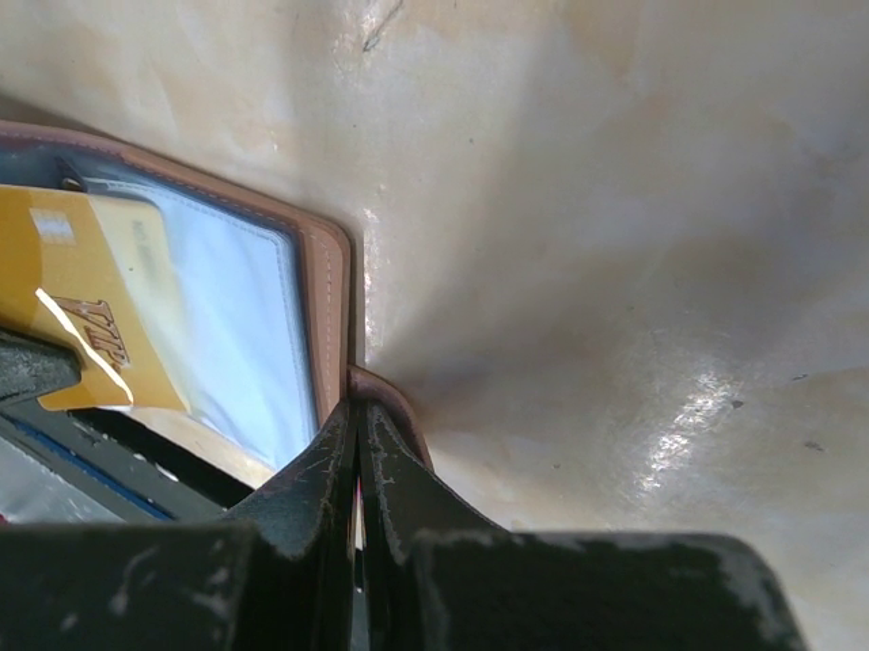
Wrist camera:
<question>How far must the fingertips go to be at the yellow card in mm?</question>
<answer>82 mm.</answer>
